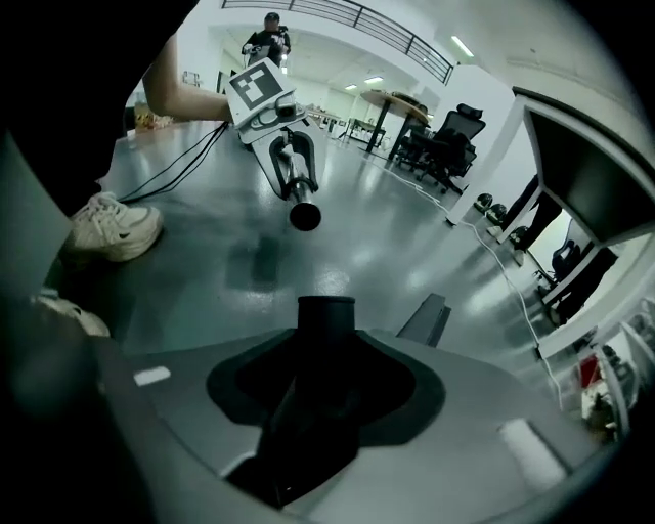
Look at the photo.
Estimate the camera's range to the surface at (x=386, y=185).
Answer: 0.733 meters
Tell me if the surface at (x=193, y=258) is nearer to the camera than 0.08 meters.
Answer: No
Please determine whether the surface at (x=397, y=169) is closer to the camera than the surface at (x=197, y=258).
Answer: No
